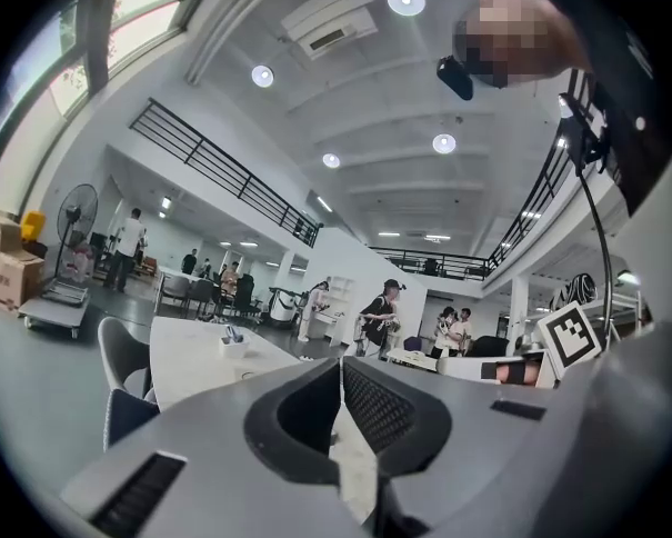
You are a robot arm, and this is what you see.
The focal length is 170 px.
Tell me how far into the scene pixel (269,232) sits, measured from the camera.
approximately 4.391 m
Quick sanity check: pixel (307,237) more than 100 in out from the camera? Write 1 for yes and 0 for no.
1
